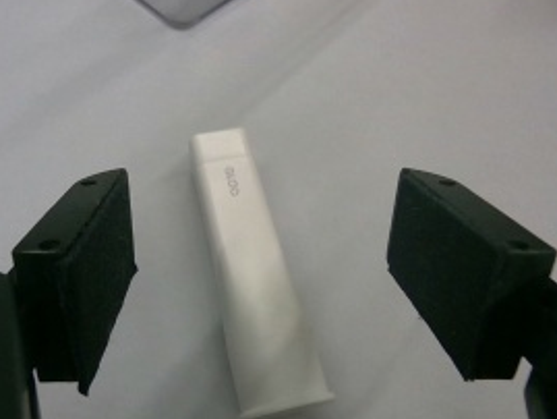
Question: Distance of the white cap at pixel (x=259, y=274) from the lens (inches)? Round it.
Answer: That's 5 inches.

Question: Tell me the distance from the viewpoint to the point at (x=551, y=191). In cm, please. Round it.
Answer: Depth: 19 centimeters.

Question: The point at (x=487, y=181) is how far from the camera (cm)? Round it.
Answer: 18 centimeters.

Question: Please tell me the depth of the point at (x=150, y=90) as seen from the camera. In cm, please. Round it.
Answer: The point at (x=150, y=90) sits about 18 centimeters away.

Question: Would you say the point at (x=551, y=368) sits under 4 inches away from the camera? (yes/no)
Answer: yes

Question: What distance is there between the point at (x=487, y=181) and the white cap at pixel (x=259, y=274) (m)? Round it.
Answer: The distance is about 0.11 meters.

